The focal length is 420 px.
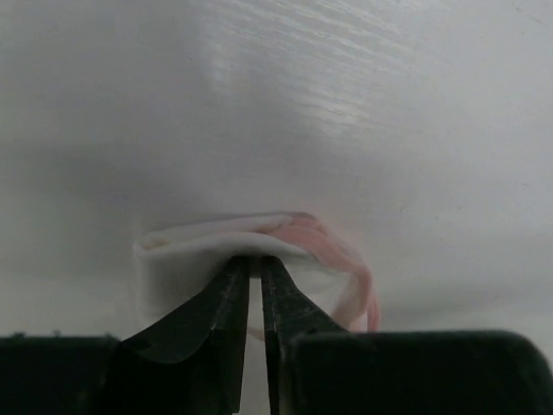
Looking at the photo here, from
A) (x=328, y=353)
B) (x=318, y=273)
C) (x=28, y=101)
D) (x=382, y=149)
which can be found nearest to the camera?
(x=328, y=353)

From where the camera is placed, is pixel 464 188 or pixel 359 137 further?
pixel 464 188

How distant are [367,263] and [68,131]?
0.129m

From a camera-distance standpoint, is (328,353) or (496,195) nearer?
(328,353)

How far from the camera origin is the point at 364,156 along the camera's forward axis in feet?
0.462

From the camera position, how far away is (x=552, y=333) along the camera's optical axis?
0.336 meters

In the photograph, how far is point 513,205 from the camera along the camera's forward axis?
192 mm

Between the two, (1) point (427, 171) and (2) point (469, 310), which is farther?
(2) point (469, 310)

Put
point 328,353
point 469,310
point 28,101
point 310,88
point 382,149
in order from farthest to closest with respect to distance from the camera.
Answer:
point 469,310, point 382,149, point 310,88, point 28,101, point 328,353

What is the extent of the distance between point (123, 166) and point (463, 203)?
0.452 ft

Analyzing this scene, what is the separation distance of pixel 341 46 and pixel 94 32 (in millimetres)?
61

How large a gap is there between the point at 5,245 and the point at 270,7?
0.320 feet

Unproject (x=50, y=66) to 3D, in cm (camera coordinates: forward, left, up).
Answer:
(9.2, 5.0, 3.1)

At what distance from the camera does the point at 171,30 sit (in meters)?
0.095

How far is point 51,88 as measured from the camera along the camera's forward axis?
94mm

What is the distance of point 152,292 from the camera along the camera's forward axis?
144 mm

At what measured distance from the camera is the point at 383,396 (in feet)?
0.102

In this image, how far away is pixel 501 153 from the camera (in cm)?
16.4

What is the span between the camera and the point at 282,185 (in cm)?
13.7

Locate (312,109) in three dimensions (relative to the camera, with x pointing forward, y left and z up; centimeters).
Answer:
(12.2, -1.1, 2.8)

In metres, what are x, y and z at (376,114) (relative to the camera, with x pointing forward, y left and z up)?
(0.131, -0.031, 0.029)

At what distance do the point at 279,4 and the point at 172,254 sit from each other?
0.263 ft

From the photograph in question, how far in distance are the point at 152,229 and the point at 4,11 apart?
6.9 centimetres
